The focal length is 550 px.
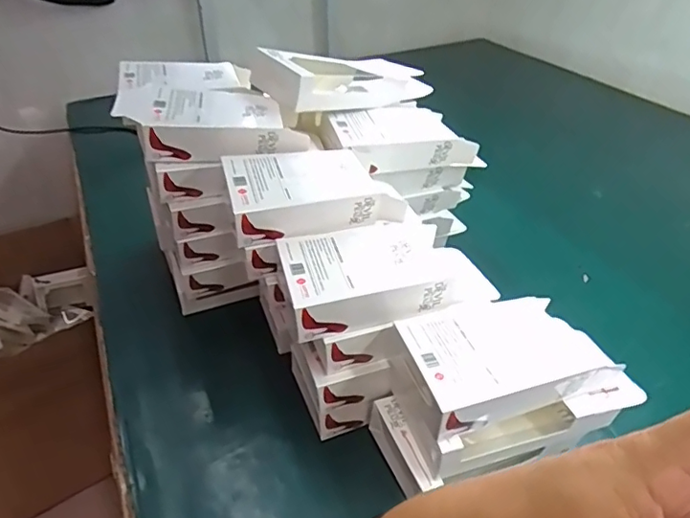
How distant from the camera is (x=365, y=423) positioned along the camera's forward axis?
20.76 inches

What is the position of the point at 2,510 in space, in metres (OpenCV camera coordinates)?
(-0.775, 0.570, 1.249)

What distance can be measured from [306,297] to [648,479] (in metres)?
0.28

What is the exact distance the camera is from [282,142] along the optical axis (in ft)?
1.84

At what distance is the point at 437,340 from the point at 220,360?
0.49 meters

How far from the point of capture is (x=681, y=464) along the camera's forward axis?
20.3cm

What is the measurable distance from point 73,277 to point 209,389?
0.78 m

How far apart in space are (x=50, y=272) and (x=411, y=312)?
1258 millimetres

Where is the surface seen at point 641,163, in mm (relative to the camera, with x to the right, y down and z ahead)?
(564, -182, 1052)

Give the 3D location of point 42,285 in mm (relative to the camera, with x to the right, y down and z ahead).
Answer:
(-792, 70, 1447)

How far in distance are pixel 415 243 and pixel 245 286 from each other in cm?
23.2

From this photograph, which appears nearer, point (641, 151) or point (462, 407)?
point (462, 407)

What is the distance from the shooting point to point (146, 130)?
0.53 meters

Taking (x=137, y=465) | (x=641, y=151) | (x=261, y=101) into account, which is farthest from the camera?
(x=641, y=151)

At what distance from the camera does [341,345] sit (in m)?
0.47

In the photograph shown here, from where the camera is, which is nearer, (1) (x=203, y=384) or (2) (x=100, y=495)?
(1) (x=203, y=384)

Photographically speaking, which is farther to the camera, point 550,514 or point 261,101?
point 261,101

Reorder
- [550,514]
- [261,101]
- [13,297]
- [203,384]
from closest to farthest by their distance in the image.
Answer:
[550,514] → [261,101] → [203,384] → [13,297]

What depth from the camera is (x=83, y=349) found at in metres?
1.16

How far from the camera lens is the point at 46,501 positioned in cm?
126.8

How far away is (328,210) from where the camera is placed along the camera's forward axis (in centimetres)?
50.2

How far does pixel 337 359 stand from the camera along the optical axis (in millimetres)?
474

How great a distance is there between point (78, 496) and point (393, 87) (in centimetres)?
118.9
